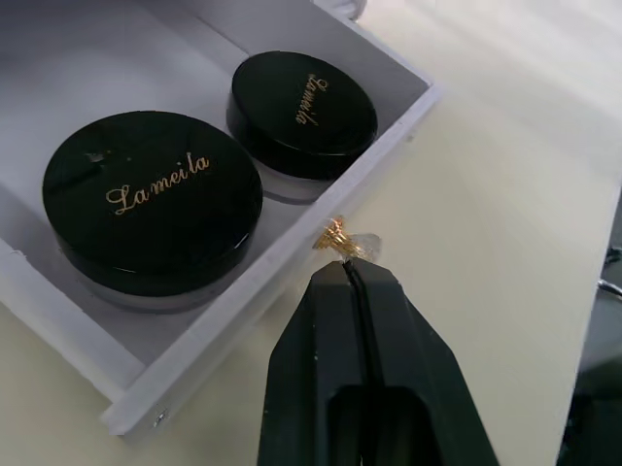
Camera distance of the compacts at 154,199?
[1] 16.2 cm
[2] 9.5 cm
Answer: 2
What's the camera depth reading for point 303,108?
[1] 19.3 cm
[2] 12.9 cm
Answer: 2
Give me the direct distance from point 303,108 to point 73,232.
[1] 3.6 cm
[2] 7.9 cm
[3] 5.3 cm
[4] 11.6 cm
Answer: 2
